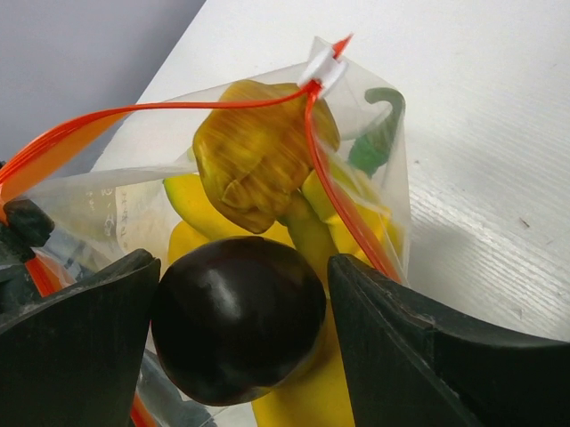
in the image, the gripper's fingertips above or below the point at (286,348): above
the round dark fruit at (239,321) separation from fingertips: 3.3 cm
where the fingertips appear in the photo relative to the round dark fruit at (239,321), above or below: above
